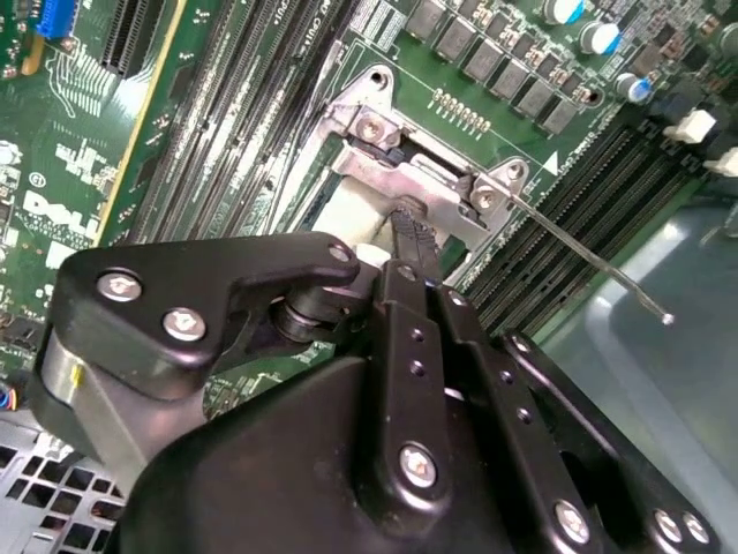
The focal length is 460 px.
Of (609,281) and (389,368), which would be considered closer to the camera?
(389,368)

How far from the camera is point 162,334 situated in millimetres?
66

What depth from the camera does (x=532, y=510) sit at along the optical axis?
0.213 ft

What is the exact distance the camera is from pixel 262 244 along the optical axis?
0.330 ft

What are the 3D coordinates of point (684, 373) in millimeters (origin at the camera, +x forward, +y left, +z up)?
(144, -101, -31)

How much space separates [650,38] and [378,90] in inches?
3.27

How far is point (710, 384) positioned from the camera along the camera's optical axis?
13.6 cm

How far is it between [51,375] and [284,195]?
0.322ft

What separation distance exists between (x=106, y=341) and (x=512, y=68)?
12.7 cm

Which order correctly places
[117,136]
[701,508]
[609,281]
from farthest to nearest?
[609,281]
[117,136]
[701,508]

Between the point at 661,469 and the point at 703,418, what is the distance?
0.064ft

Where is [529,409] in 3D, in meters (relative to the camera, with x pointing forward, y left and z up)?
(0.087, -0.031, -0.026)

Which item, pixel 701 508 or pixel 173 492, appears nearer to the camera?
pixel 173 492

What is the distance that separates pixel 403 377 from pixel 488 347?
3.2 centimetres

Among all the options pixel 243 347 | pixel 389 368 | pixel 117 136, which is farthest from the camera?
pixel 117 136

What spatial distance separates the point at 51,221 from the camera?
16.3 cm

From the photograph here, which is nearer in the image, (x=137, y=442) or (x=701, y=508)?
(x=137, y=442)

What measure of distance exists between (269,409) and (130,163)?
8.8 cm

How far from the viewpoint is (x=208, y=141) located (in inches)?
5.78

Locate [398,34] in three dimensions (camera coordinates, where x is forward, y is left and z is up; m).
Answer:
(0.134, -0.009, 0.071)

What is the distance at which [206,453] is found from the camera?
0.187 ft

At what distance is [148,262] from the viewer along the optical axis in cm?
7.8

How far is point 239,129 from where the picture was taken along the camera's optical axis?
14.5cm
